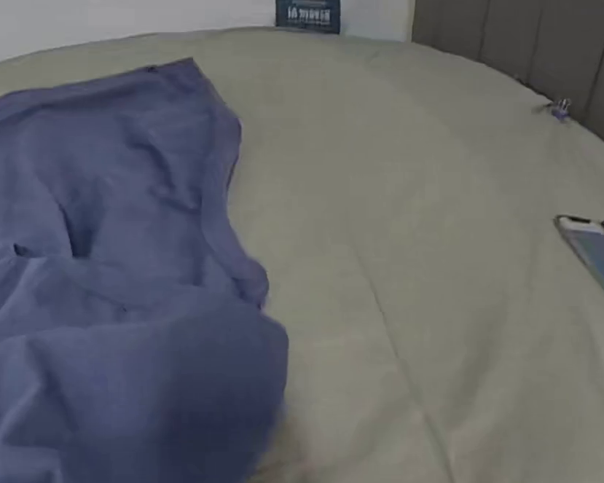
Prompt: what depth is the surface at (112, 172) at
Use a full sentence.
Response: The surface at (112, 172) sits 28.6 cm from the camera.

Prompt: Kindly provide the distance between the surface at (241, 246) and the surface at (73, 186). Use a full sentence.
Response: A string stretched from the surface at (241, 246) to the surface at (73, 186) would measure 13.8 cm.

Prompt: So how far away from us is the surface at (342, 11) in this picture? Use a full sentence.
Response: Looking through the camera, the surface at (342, 11) is about 107.9 cm away.

